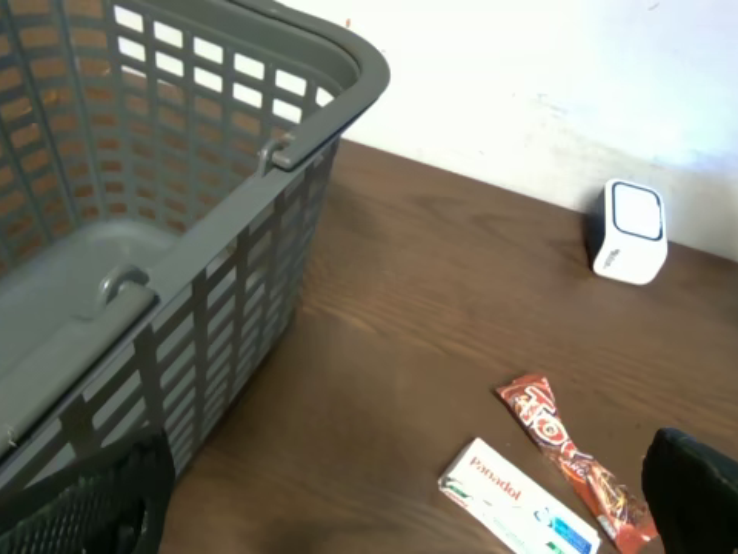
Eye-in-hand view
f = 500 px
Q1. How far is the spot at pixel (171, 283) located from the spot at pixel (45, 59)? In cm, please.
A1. My estimate is 33.7 cm.

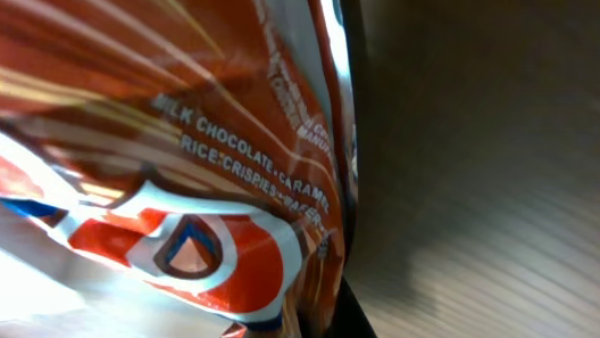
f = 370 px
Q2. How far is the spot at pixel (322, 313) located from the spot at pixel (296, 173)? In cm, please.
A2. My estimate is 2.7 cm.

